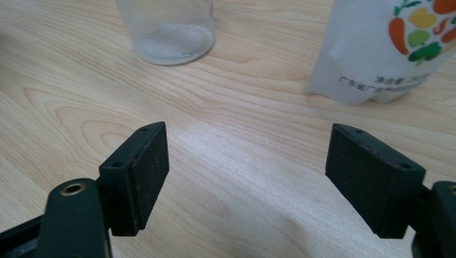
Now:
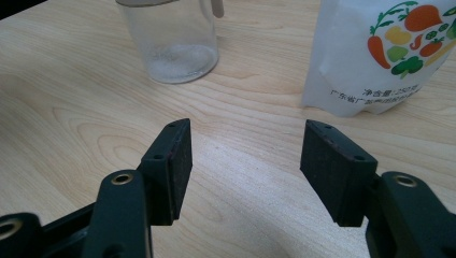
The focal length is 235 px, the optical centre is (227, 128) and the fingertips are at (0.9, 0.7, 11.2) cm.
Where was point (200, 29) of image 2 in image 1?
[195, 8]
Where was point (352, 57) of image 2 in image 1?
[369, 41]
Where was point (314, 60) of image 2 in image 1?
[325, 44]
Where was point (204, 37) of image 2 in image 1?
[200, 16]
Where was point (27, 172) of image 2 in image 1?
out of view
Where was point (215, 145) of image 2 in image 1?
[216, 133]
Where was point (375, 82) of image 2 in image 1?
[390, 69]
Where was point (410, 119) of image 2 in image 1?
[415, 109]
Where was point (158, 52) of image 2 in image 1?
[148, 30]
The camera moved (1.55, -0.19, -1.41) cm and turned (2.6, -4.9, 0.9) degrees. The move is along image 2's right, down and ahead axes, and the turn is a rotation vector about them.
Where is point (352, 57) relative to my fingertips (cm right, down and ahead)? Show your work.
In image 1: (369, 41)
Lens distortion: small
Without the rotation = (369, 41) rotated by (-2.6, 4.9, -0.9) degrees = (394, 46)
Disparity in x = 394 - 352 = 42 px
Pixels from centre = 394 - 227 = 167 px
Depth = (focal length × move right - pixels from centre × move ahead) / disparity = (235 × 1.55 - 167 × (-1.41)) / 42 = (364.25 - (-235.47)) / 42 = 599.72 / 42 = 14.3 cm
Right of the camera = (x - centre x) × depth / focal length = (352 - 227) × 14.3 / 235 = 7.6 cm
Down from the camera = (y - centre y) × depth / focal length = (57 - 128) × 14.3 / 235 = -4.3 cm
Offset = (right, down, depth) - fingertips = (7.6, -4.3, 14.3) - (0.9, 0.7, 11.2) = (6.7, -5.0, 3.1) cm
Between the fingers? no
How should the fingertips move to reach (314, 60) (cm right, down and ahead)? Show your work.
In image 1: (325, 44)
Lens distortion: small
Without the rotation = (325, 44) rotated by (-2.6, 4.9, -0.9) degrees = (346, 51)
Disparity in x = 346 - 314 = 32 px
Pixels from centre = 346 - 227 = 119 px
Depth = (focal length × move right - pixels from centre × move ahead) / disparity = (235 × 1.55 - 119 × (-1.41)) / 32 = (364.25 - (-167.79)) / 32 = 532.04 / 32 = 16.6 cm
Right of the camera = (x - centre x) × depth / focal length = (314 - 227) × 16.6 / 235 = 6.1 cm
Down from the camera = (y - centre y) × depth / focal length = (60 - 128) × 16.6 / 235 = -4.8 cm
Offset = (right, down, depth) - fingertips = (6.1, -4.8, 16.6) - (0.9, 0.7, 11.2) = (5.2, -5.5, 5.4) cm
Between the fingers? no
